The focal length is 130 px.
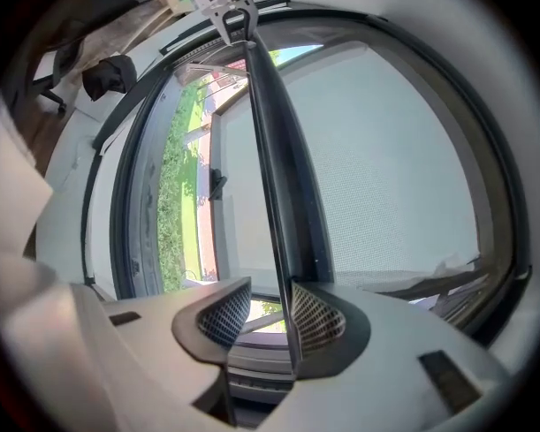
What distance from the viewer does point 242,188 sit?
448 mm

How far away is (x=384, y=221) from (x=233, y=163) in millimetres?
506

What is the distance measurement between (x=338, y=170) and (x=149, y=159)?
496mm

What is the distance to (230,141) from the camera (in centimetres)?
50.8

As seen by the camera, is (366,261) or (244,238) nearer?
(366,261)

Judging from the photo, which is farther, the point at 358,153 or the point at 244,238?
the point at 244,238

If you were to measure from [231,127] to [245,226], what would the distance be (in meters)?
0.446

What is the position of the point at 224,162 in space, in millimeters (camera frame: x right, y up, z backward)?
(-191, 219, -514)

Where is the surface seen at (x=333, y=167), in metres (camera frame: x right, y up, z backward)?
(0.159, 0.121, -0.302)

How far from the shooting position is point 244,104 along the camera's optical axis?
485mm

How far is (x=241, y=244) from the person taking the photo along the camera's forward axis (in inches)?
17.15

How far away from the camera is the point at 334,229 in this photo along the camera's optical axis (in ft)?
0.965

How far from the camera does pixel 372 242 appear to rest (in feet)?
0.814

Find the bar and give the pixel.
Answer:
(280, 167)

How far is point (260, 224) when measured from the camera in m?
0.401

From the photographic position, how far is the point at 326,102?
30.9 cm

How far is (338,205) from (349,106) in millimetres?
291

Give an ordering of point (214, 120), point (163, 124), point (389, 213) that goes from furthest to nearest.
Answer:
point (214, 120), point (163, 124), point (389, 213)
